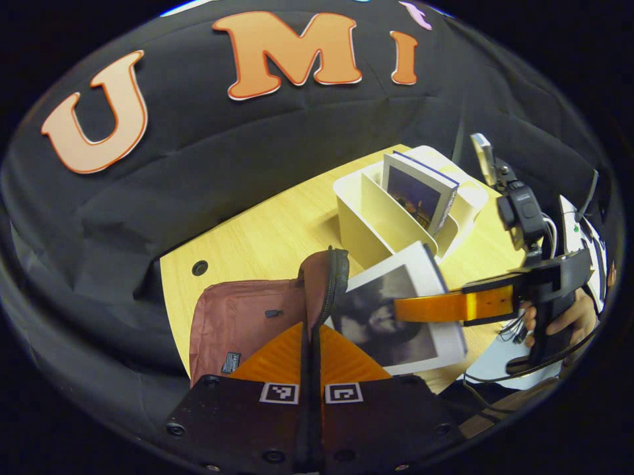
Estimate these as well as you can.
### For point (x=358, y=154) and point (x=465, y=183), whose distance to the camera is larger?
point (x=358, y=154)

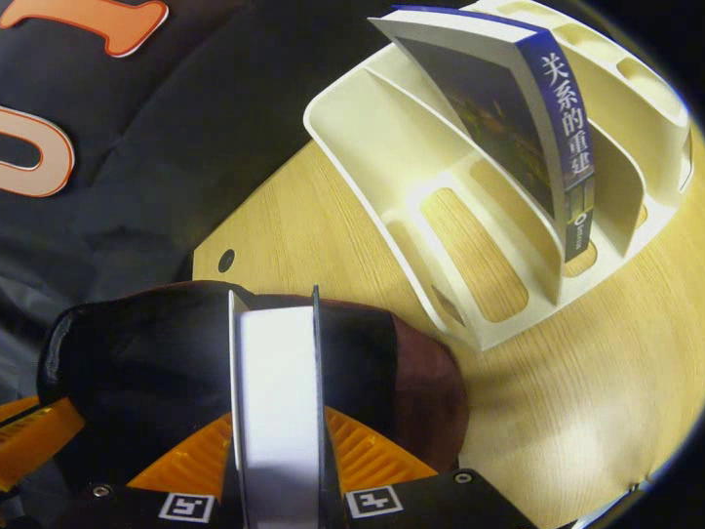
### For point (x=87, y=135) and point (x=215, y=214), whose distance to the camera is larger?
point (x=215, y=214)

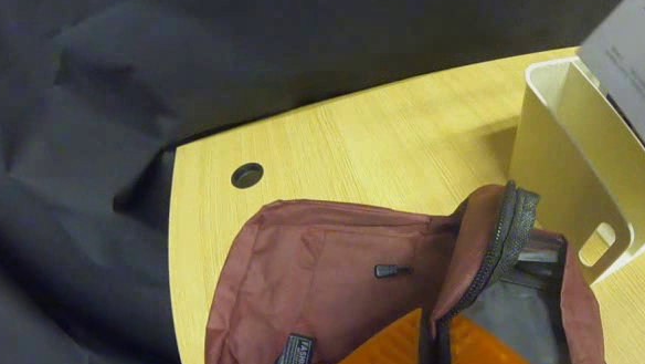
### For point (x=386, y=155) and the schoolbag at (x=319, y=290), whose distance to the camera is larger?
point (x=386, y=155)

